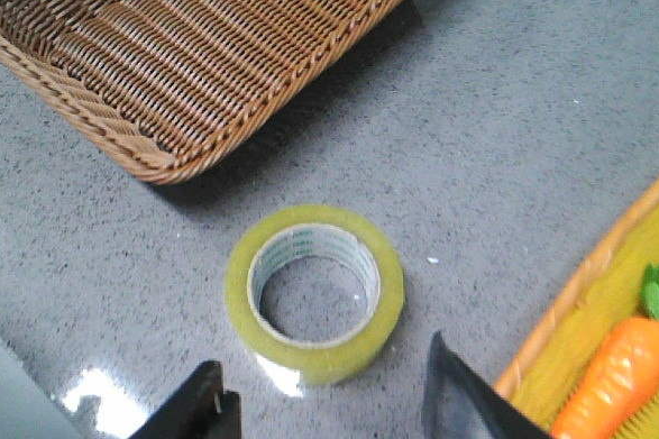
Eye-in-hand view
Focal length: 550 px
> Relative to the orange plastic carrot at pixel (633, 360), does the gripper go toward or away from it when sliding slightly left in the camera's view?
Away from
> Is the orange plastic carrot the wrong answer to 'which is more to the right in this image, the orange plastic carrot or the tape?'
No
